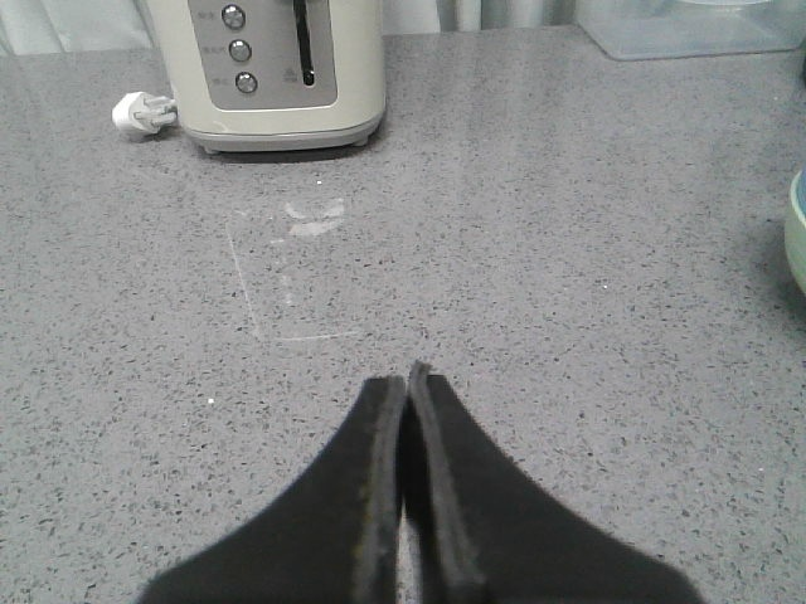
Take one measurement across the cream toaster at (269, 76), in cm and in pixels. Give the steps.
Real size ≈ 14.2 cm
Opposite edges: (169, 76), (383, 76)
Size in pixels = 383 - 169 = 214 px
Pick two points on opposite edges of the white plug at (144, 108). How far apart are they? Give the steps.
Real size ≈ 3.3 cm
Opposite edges: (144, 92), (144, 136)
Size in pixels = 136 - 92 = 44 px
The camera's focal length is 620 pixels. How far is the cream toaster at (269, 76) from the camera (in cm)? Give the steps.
Distance from the camera = focal length * real size / size in pixels = 620 * 14.2 / 214 = 41.1 cm
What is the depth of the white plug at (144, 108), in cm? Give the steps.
Distance from the camera = focal length * real size / size in pixels = 620 * 3.3 / 44 = 46.5 cm
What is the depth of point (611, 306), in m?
0.329
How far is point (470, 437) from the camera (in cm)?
9.4
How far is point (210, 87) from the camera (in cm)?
40.6
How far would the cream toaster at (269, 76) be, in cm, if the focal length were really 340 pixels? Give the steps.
Distance from the camera = focal length * real size / size in pixels = 340 * 14.2 / 214 = 22.6 cm
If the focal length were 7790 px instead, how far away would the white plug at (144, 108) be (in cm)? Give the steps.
Distance from the camera = focal length * real size / size in pixels = 7790 * 3.3 / 44 = 584.2 cm
